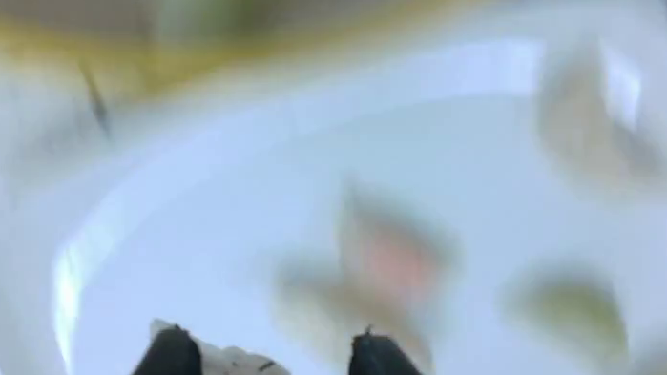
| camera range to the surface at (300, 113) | 0.271 m |
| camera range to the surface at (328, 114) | 0.275 m |
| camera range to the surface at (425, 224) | 0.290 m |
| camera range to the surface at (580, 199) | 0.303 m |
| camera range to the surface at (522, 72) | 0.287 m |
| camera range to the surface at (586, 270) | 0.308 m |
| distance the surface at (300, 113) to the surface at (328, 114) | 0.010 m |
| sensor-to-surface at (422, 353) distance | 0.295 m |
